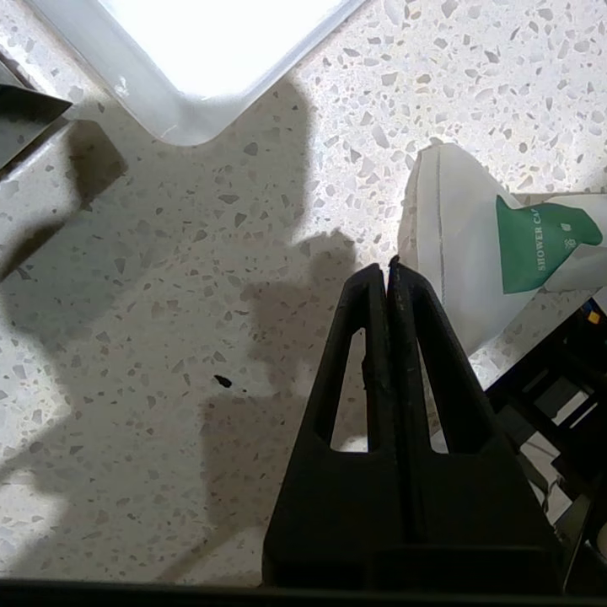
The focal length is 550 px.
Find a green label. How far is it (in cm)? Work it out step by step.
Pixel: (547, 228)
Edges: (499, 245), (602, 236)
Size in pixels = sqrt((602 - 499)**2 + (245 - 236)**2) = 103 px
Physical size ~ 2.7 cm
Depth = focal length * physical size / size in pixels = 550 * 2.7 / 103 = 14.4 cm
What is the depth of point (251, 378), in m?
0.187
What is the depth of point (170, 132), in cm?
16.2
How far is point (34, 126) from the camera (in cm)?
13.5
